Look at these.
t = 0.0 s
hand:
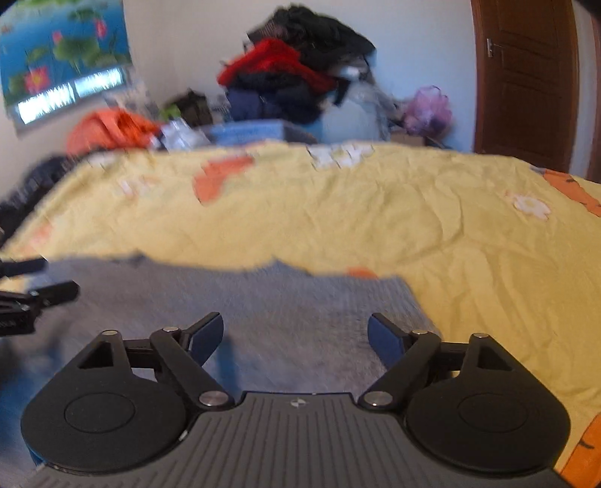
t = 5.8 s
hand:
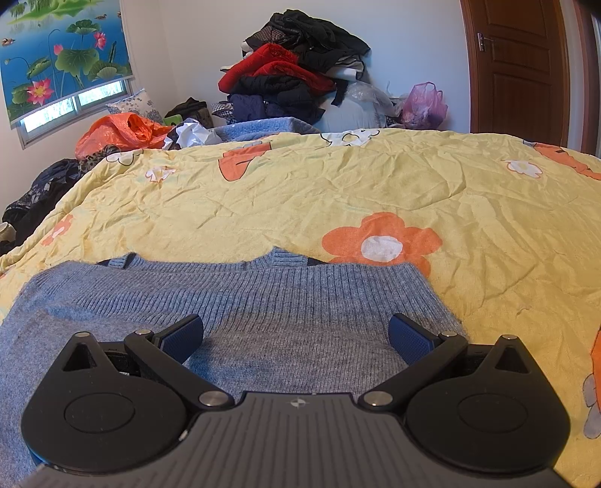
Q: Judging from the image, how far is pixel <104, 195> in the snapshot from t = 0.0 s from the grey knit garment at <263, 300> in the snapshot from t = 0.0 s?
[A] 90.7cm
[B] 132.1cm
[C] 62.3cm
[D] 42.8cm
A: [D] 42.8cm
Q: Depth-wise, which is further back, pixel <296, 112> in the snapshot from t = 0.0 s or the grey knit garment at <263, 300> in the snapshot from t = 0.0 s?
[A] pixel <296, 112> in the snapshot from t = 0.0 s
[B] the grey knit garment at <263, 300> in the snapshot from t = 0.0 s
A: [A] pixel <296, 112> in the snapshot from t = 0.0 s
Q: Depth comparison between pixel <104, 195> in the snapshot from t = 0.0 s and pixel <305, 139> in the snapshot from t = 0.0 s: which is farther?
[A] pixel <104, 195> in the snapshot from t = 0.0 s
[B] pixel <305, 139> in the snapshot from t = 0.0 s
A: [B] pixel <305, 139> in the snapshot from t = 0.0 s
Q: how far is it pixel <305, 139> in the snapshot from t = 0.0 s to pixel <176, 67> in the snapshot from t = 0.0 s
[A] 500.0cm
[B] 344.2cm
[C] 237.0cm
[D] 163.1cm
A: [C] 237.0cm
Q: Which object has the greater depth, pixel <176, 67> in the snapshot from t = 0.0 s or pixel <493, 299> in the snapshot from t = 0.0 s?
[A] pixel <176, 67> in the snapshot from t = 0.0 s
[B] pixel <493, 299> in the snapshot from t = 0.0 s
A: [A] pixel <176, 67> in the snapshot from t = 0.0 s
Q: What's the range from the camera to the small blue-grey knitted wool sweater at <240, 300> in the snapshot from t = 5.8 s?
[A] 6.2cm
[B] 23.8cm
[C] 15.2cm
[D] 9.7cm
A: [C] 15.2cm
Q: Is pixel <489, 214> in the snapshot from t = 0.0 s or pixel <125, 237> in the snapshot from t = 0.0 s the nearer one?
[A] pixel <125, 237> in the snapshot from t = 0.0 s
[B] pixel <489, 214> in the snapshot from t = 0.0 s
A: [B] pixel <489, 214> in the snapshot from t = 0.0 s
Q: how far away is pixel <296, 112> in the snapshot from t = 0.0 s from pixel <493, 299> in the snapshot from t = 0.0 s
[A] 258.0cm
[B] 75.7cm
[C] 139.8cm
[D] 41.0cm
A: [C] 139.8cm
